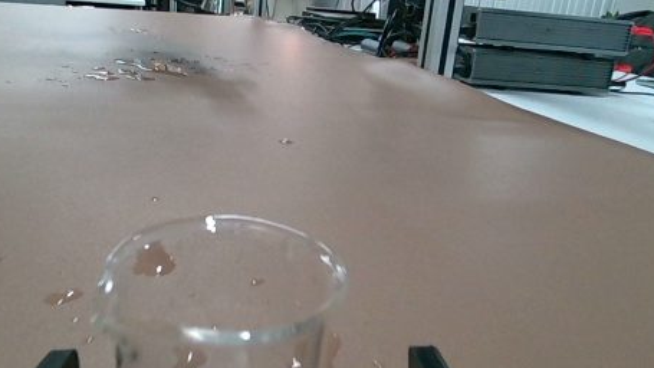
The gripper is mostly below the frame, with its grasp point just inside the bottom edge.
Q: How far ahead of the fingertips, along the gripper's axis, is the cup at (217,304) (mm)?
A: 50 mm more.
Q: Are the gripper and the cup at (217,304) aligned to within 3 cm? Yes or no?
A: Yes.
